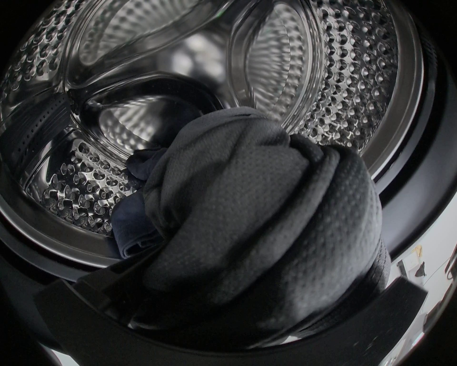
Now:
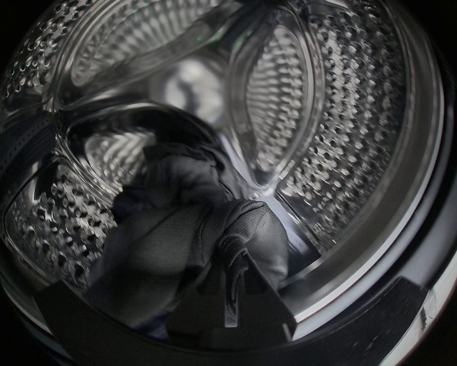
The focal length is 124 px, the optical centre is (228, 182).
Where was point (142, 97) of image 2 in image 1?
[152, 69]
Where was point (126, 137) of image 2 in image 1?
[137, 105]
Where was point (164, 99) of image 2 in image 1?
[172, 69]
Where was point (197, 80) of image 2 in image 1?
[201, 52]
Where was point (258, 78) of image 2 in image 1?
[259, 47]
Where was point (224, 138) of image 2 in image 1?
[226, 103]
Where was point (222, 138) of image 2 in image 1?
[224, 103]
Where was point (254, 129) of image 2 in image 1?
[253, 95]
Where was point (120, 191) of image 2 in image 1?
[132, 156]
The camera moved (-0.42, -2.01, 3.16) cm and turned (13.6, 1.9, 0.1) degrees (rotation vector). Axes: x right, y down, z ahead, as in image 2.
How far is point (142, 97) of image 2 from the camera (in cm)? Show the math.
Same point in image 1: (152, 69)
Lens distortion: too large to triangulate
Estimated depth ≈ 12.0 cm
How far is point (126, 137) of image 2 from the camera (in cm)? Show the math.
Same point in image 1: (137, 105)
Lens distortion: too large to triangulate
Estimated depth ≈ 15.3 cm
